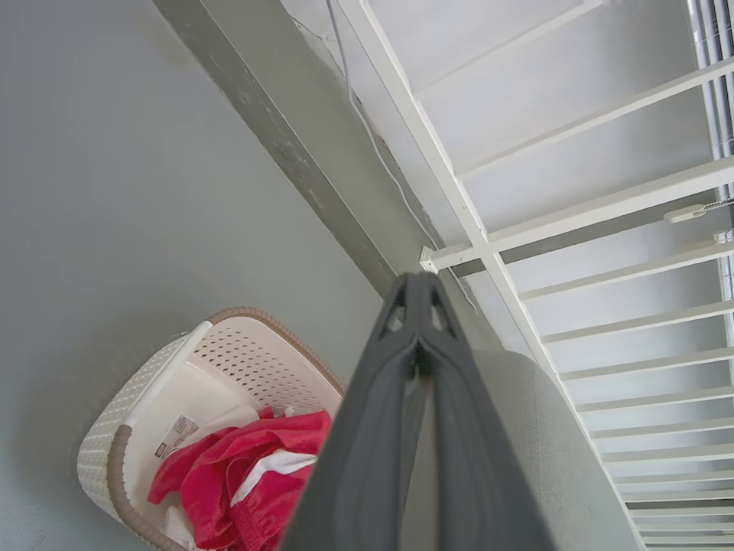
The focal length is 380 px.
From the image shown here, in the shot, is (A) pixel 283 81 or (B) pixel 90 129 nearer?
(B) pixel 90 129

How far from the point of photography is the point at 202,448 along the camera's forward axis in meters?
0.444

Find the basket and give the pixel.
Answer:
(151, 406)

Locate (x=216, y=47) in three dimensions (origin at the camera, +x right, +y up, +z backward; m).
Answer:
(-0.247, 0.376, -0.621)

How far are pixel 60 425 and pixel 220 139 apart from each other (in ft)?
1.507

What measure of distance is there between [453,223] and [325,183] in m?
0.494

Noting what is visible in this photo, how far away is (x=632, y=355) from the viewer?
105.6 centimetres

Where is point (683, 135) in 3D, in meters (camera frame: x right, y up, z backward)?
(0.712, 0.316, -0.750)

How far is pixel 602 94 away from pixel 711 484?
4.571ft

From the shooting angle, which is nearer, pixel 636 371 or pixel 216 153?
pixel 216 153

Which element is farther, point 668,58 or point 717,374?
point 717,374

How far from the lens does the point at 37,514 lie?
357mm

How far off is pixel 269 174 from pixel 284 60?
22.4cm

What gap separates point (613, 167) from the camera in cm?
87.4

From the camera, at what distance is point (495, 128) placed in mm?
887

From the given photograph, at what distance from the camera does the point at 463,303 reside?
1.119 metres

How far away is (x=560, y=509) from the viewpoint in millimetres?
534

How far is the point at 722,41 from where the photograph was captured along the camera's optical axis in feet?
1.721
